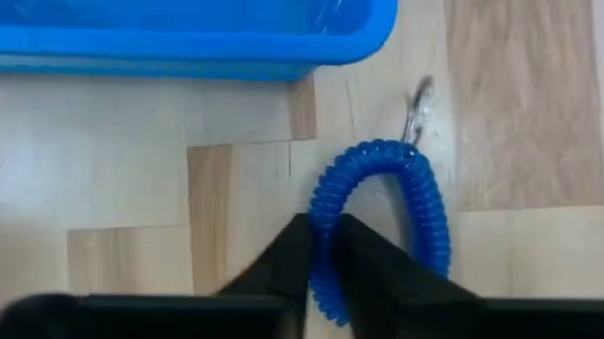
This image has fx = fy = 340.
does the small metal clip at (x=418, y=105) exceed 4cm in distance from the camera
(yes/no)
Yes.
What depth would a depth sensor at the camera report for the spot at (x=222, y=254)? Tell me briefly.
Roughly 10.4cm.
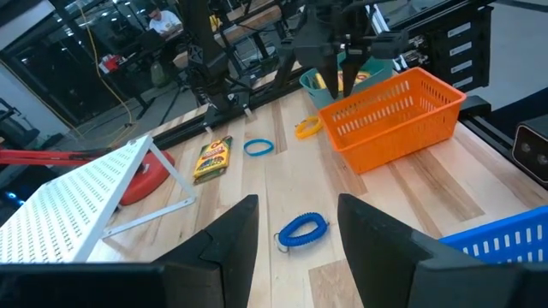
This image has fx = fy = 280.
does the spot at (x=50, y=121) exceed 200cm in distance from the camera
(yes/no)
Yes.
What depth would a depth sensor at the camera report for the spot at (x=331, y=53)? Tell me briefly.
Roughly 32.9cm.
